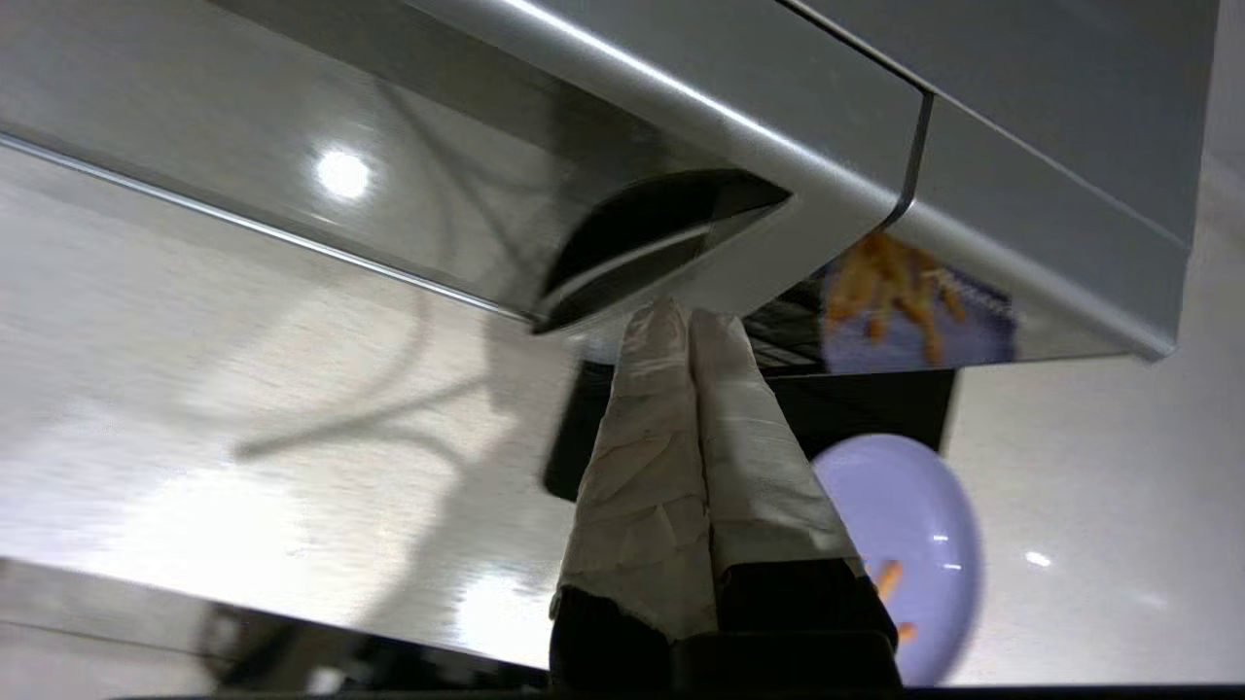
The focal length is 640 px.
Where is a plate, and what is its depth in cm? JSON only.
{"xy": [888, 482], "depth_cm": 48.8}
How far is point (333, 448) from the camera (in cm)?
34.2
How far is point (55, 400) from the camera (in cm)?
29.5
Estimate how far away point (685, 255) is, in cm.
18.2
